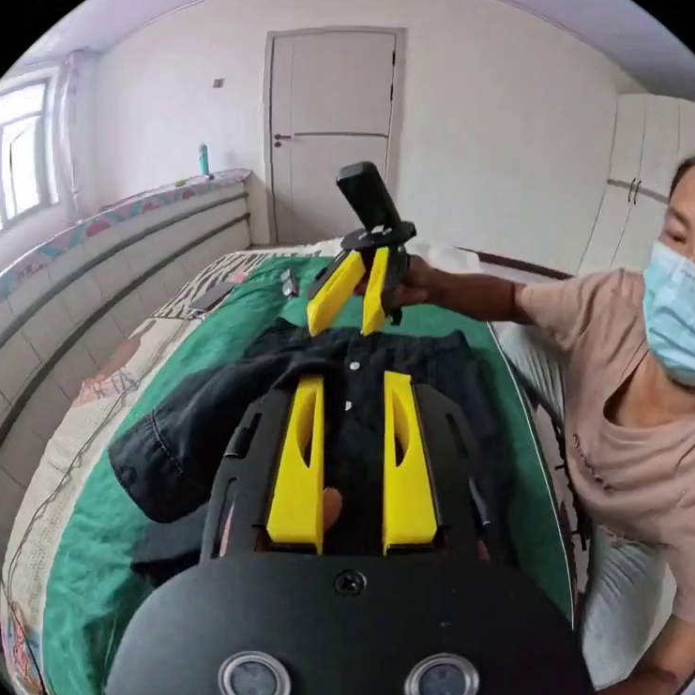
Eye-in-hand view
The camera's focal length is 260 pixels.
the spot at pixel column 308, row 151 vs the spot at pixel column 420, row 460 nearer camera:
the spot at pixel column 420, row 460
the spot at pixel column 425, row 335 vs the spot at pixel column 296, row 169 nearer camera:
the spot at pixel column 425, row 335
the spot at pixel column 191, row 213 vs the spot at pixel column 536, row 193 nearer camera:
the spot at pixel column 191, row 213
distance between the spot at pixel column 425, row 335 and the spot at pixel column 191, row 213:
5.9 feet
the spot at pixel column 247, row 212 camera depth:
7.6 feet
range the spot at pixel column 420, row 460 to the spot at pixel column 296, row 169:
8.6 feet
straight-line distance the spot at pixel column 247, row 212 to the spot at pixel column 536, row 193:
8.9 feet
